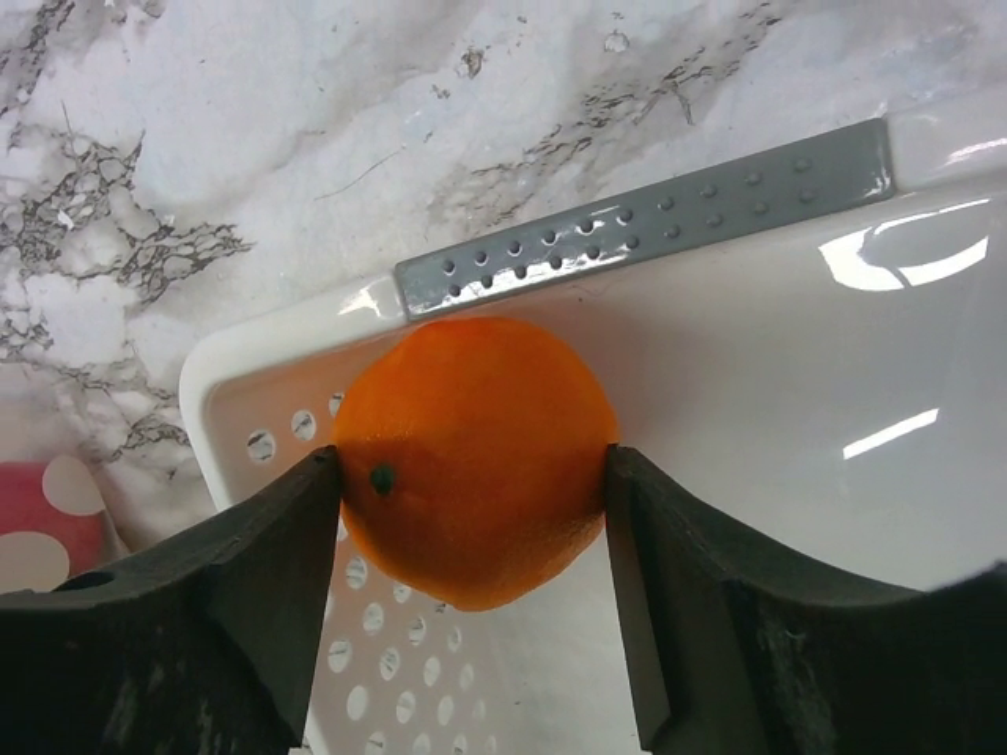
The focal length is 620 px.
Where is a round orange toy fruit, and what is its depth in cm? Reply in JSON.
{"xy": [474, 436], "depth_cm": 13.4}
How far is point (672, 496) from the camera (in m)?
0.106
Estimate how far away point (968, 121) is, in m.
0.078
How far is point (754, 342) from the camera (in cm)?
16.9
